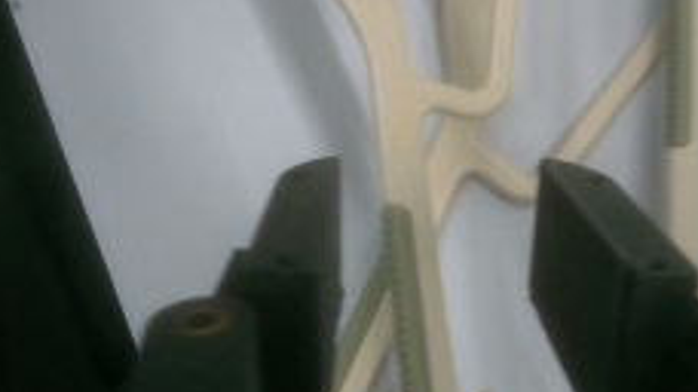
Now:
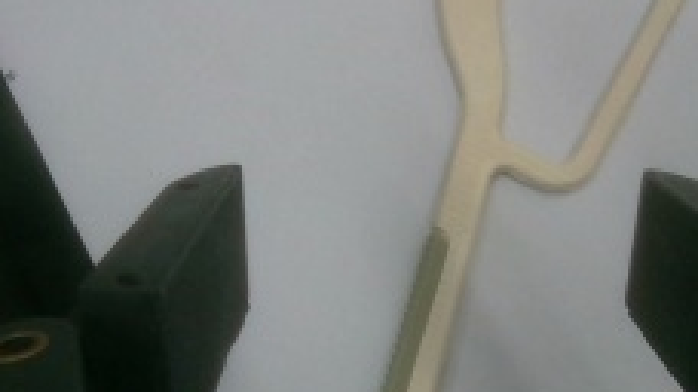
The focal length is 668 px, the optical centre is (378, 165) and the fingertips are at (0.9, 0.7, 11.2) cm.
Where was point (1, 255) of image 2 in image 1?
[3, 156]
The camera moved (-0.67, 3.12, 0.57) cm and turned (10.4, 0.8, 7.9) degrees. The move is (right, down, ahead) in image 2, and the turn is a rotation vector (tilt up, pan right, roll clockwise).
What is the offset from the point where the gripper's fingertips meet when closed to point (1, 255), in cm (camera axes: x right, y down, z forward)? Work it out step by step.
Same point in image 1: (3, 156)
Lens distortion: small
Corrected for the turn = (3, 156) rotated by (-10.4, -0.8, -7.9) degrees = (-7, 333)
Parallax in y = 333 - 255 = 78 px
Pixels from centre = 333 - 165 = 168 px
Depth = (focal length · move down - pixels from centre · move ahead) / parallax = (668 · 3.12 - 168 · 0.57) / 78 = (2084.16 - 95.76) / 78 = 1988.4 / 78 = 25.5 cm
Right of the camera = (x - centre x) · depth / focal length = (1 - 378) · 25.5 / 668 = -14.4 cm
Down from the camera = (y - centre y) · depth / focal length = (255 - 165) · 25.5 / 668 = 3.4 cm
From the fingertips = (right, down, depth) - fingertips = (-14.4, 3.4, 25.5) - (0.9, 0.7, 11.2) = (-15.3, 2.7, 14.3) cm
Between the fingers? no
